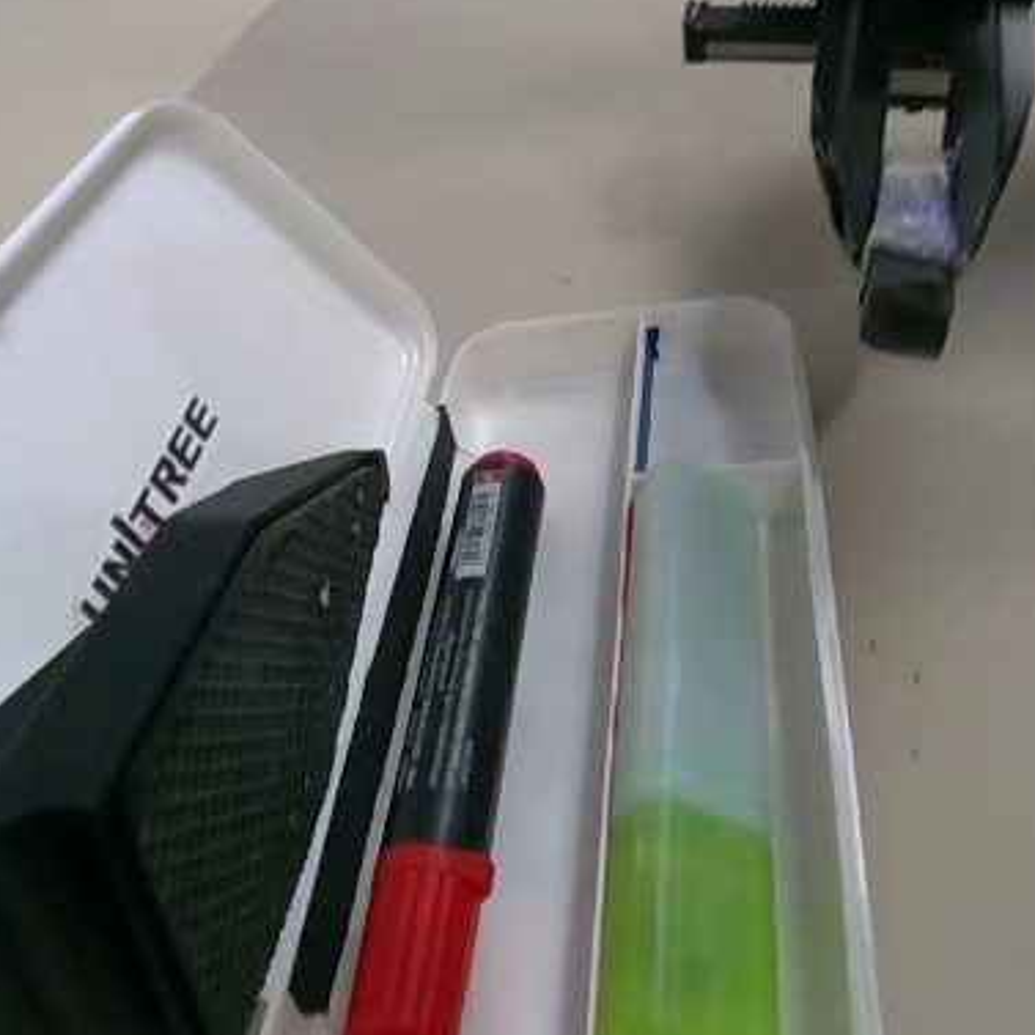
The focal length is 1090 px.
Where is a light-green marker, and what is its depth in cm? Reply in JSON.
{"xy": [698, 778], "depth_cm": 17.7}
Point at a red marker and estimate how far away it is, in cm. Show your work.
Pixel: (440, 789)
Endpoints: (402, 759), (501, 780)
Size in pixels = √((501 - 402)² + (780 - 759)²) = 101 px
True size ≈ 1.8 cm
Depth = focal length × true size / size in pixels = 1090 × 1.8 / 101 = 19.4 cm
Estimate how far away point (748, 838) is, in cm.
17.4
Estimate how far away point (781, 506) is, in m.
0.23
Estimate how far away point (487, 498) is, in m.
0.23
